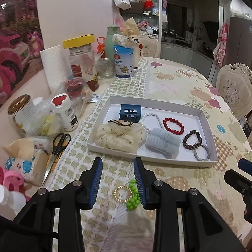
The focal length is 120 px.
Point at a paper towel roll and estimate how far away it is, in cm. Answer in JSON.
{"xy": [53, 67], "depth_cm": 33.9}
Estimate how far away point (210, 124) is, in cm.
33.6
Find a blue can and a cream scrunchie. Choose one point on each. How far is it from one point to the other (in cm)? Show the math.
Blue can: at (124, 61), depth ≈ 50.6 cm
Cream scrunchie: at (118, 136), depth ≈ 28.1 cm
Difference across the image ≈ 34.9 cm
Depth difference = 50.6 - 28.1 = 22.5 cm
Total distance = sqrt(difference across the image^2 + depth difference^2) = sqrt(34.9^2 + 22.5^2) = 41.5 cm
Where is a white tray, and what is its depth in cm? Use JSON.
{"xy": [192, 123], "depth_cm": 34.1}
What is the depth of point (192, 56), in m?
2.341
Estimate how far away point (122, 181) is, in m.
0.242
